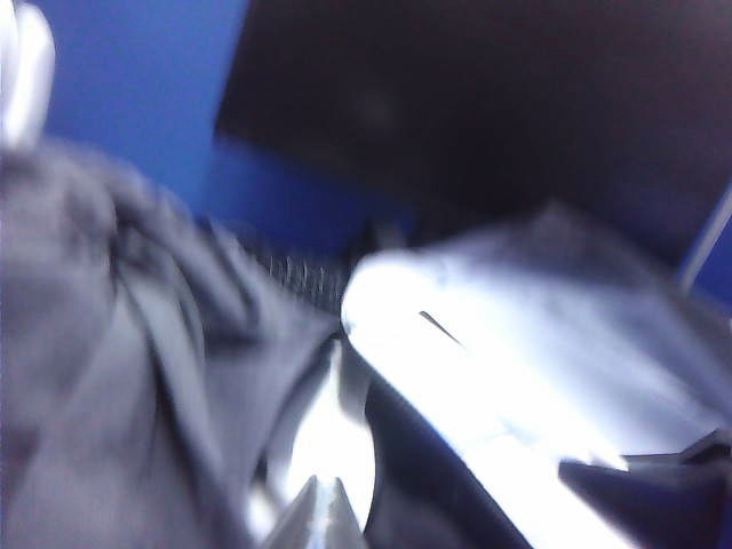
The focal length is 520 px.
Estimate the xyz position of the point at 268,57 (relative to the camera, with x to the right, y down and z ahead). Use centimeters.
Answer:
(-10.3, -20.8, 49.8)

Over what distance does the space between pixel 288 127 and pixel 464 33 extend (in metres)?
0.20

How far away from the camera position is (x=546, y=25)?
545 millimetres

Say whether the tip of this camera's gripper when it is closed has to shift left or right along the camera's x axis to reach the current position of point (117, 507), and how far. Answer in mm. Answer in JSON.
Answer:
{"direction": "left", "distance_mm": 103}

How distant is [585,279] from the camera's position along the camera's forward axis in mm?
494

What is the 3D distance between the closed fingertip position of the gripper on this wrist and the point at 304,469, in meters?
0.19

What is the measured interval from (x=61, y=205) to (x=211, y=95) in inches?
13.71

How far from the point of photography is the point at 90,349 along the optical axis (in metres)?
0.26

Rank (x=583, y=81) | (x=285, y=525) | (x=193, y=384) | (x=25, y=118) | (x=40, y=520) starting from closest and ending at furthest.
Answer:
(x=285, y=525), (x=40, y=520), (x=193, y=384), (x=25, y=118), (x=583, y=81)

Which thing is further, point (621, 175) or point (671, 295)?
point (621, 175)

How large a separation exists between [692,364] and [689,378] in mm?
16

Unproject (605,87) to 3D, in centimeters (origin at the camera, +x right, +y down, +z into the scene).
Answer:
(25.9, -21.2, 58.8)

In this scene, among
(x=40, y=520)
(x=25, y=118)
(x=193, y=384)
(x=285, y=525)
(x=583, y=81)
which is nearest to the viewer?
(x=285, y=525)

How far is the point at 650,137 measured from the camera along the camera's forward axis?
62.7 cm

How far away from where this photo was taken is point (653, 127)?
0.62m

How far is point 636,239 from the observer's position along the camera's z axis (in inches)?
26.81

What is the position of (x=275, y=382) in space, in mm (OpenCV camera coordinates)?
(-61, 65, 314)

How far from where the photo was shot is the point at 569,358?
41.5 cm

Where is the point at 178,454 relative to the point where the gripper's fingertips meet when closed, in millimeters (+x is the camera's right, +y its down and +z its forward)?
(-89, 51, 165)

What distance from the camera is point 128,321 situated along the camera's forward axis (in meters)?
0.28

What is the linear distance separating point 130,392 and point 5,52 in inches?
11.52

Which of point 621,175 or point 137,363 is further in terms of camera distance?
point 621,175

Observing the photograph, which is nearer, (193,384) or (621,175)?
(193,384)

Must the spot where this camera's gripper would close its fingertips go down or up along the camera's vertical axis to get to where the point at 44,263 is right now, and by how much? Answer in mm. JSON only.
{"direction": "up", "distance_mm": 44}

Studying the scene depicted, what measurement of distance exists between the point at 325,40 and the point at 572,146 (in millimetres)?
307

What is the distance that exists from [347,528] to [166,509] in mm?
197

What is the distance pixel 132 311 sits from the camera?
11.33 inches
